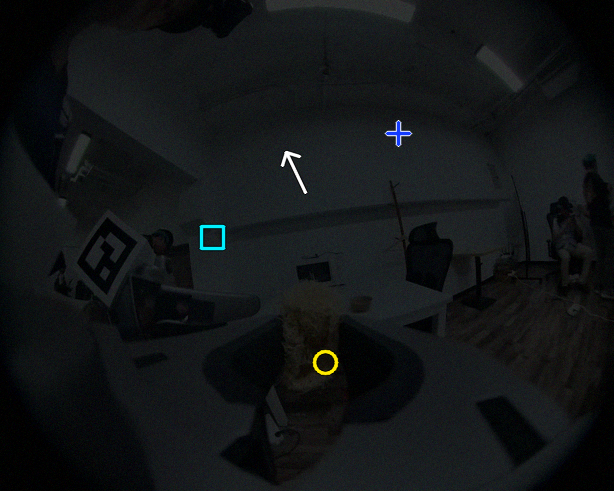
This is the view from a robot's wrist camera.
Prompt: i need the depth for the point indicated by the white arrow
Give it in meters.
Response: Approx. 1.64 m

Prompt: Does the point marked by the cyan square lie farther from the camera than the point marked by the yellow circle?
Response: Yep

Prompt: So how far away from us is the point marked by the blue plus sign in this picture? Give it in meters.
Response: Approx. 1.64 m

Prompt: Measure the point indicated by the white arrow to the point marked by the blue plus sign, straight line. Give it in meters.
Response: Approx. 1.67 m

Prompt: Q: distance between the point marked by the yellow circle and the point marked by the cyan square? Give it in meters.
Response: Approx. 1.91 m

